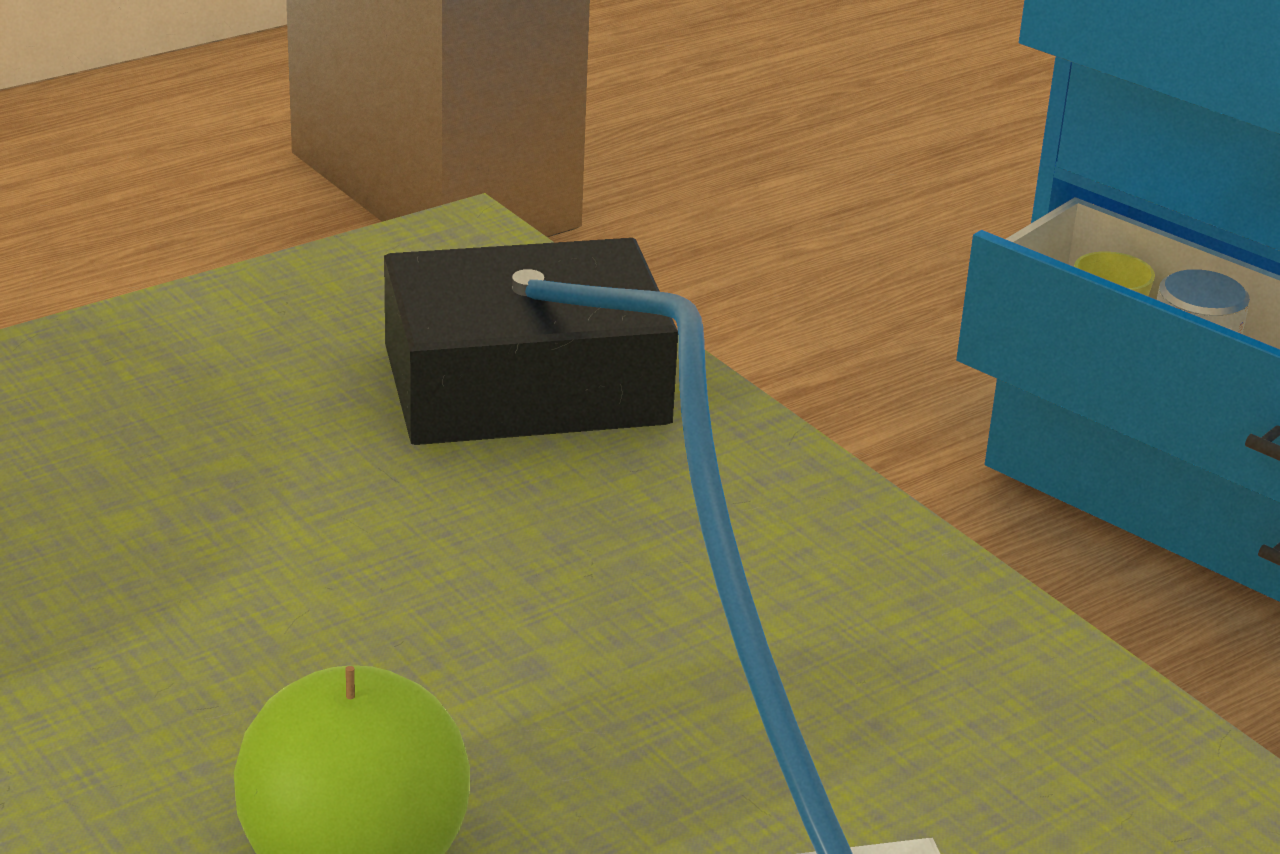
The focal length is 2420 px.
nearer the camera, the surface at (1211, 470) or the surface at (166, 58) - the surface at (1211, 470)
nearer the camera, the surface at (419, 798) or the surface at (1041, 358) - the surface at (419, 798)
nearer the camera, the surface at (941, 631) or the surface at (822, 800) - the surface at (822, 800)
